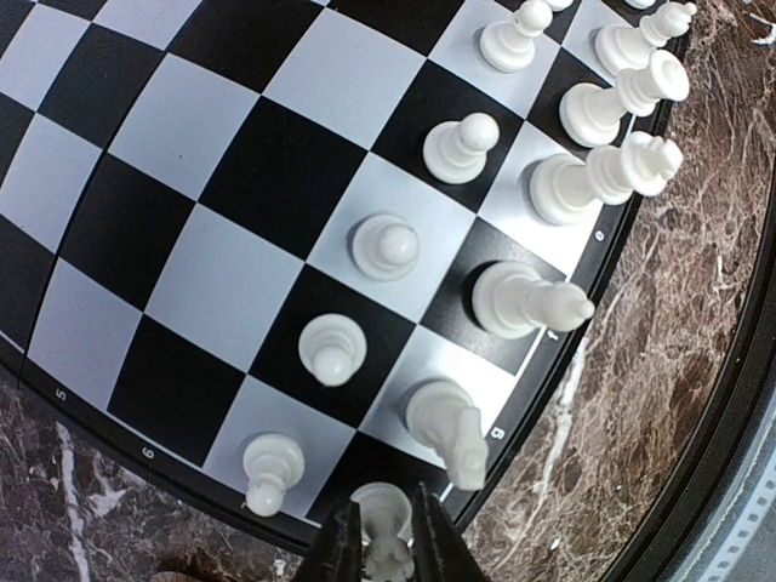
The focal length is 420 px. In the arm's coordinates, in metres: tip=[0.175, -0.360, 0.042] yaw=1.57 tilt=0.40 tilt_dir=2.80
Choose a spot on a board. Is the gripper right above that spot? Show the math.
Board: pixel (243, 181)
Where the gripper would land: (380, 488)
Offset right in the image: about -0.033 m
Offset up in the image: about 0.081 m
Image right, in the arm's axes = (cos(yaw), sin(yaw)) = (cos(1.57), sin(1.57)) = (0.001, 1.000)
Image up, in the arm's axes = (-sin(yaw), cos(yaw)) = (-1.000, 0.001)
Move = offset right * image right + offset up * image up = -0.033 * (0.001, 1.000) + 0.081 * (-1.000, 0.001) = (-0.081, -0.033) m
Target = tip + move = (0.175, -0.360) + (-0.081, -0.033) = (0.094, -0.393) m
Length of the move = sqrt((-0.081)^2 + (-0.033)^2) = 0.087 m
Lined up (within 0.02 m)? 0.087 >= 0.02, so no
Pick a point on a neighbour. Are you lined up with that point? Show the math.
Neighbour: pixel (449, 423)
Where the gripper would land: (380, 488)
Offset right in the image: about 0.012 m
Offset up in the image: about 0.026 m
Image right, in the arm's axes = (cos(yaw), sin(yaw)) = (cos(1.57), sin(1.57)) = (0.001, 1.000)
Image up, in the arm's axes = (-sin(yaw), cos(yaw)) = (-1.000, 0.001)
Move = offset right * image right + offset up * image up = 0.012 * (0.001, 1.000) + 0.026 * (-1.000, 0.001) = (-0.026, 0.012) m
Target = tip + move = (0.175, -0.360) + (-0.026, 0.012) = (0.149, -0.348) m
Length of the move = sqrt((-0.026)^2 + 0.012^2) = 0.029 m
Lined up (within 0.02 m)? 0.029 >= 0.02, so no
